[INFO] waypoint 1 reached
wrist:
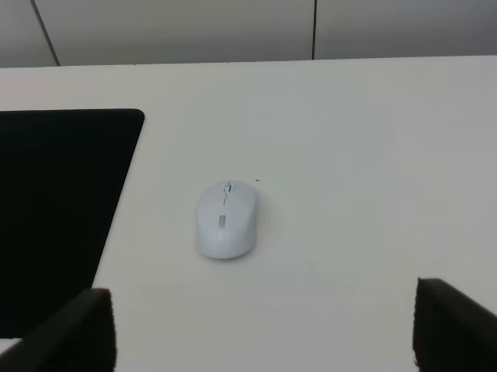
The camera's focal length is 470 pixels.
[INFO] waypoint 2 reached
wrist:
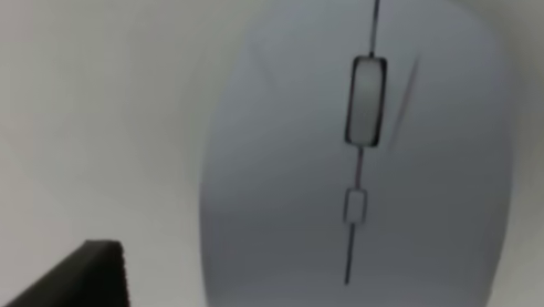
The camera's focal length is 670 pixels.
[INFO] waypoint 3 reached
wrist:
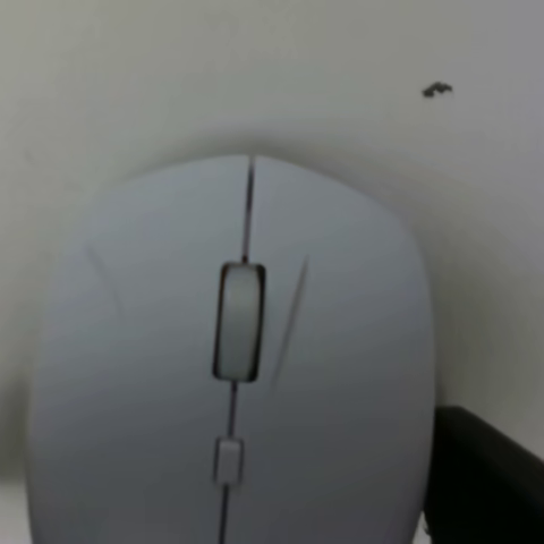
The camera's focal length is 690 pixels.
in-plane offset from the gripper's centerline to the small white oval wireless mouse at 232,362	right 4mm, up 24mm
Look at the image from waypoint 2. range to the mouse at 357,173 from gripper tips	17mm
